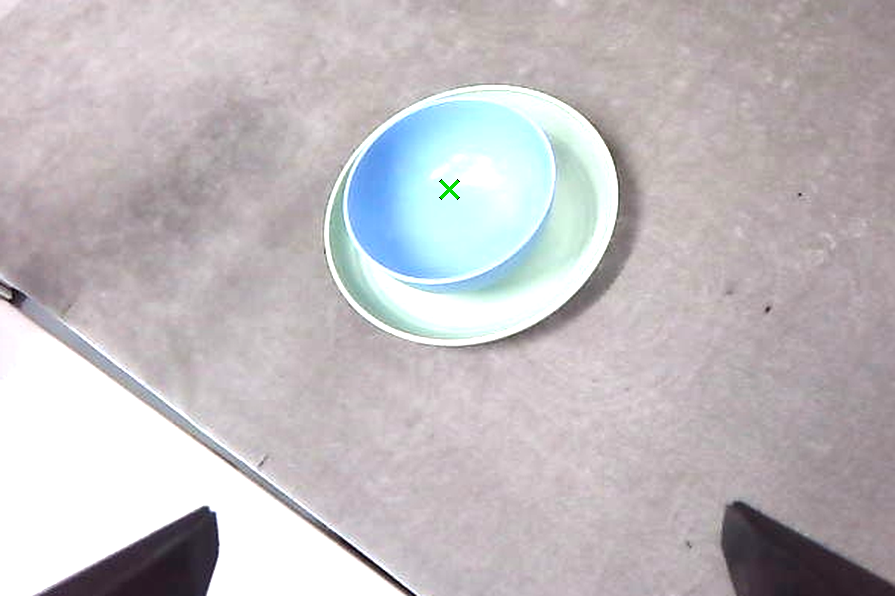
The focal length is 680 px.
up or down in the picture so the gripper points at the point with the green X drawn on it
Up
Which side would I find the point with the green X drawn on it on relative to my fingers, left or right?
Left
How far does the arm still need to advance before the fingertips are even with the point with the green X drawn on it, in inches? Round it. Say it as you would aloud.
Fifteen inches
